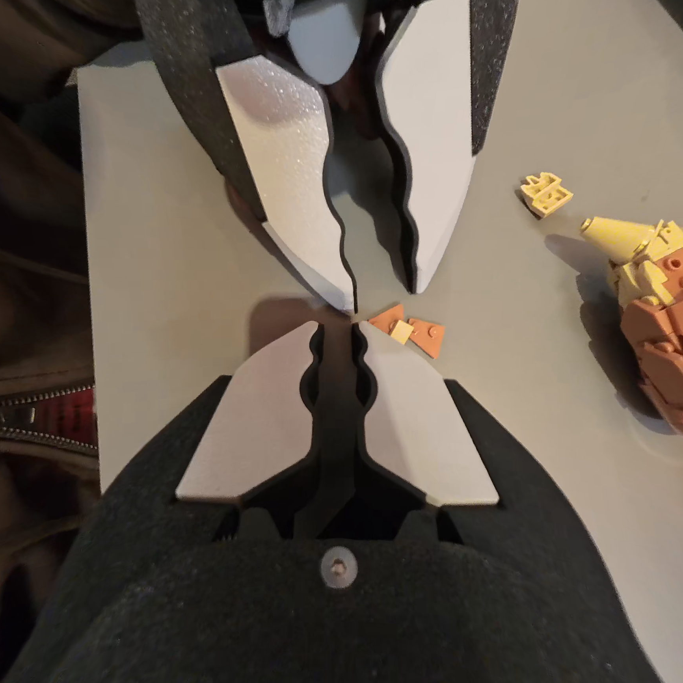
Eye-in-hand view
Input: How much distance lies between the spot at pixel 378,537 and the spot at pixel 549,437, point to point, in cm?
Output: 8.5 cm or so.
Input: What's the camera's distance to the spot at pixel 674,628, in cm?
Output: 12.3 cm.
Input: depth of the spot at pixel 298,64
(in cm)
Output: The camera is 10.5 cm from the spot at pixel 298,64.
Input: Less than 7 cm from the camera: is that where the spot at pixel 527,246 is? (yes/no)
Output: no
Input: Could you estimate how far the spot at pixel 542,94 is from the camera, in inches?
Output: It's 6.5 in away.
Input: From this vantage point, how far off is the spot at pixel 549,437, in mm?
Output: Estimated at 137 mm.
